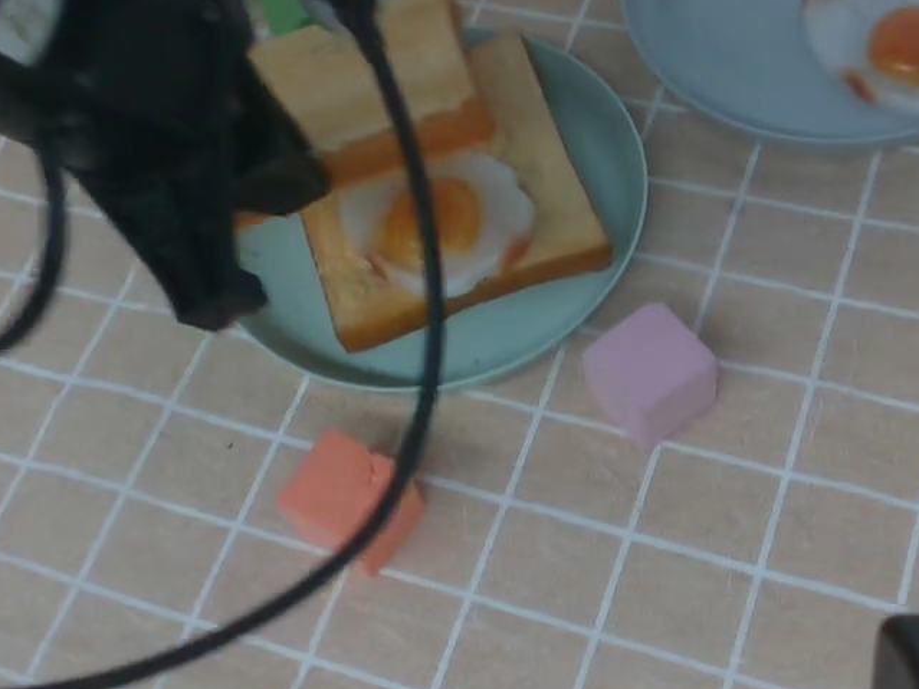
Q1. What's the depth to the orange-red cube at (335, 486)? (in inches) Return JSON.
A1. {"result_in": 18.6}

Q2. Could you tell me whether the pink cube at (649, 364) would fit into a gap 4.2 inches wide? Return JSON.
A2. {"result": true}

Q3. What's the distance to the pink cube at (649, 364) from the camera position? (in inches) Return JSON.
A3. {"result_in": 18.7}

